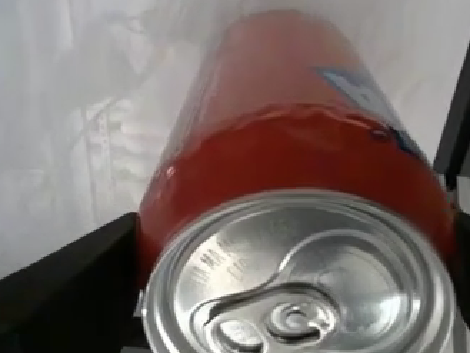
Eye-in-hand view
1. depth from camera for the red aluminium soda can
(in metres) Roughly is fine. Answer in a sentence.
The range from the camera to the red aluminium soda can is 0.09 m.
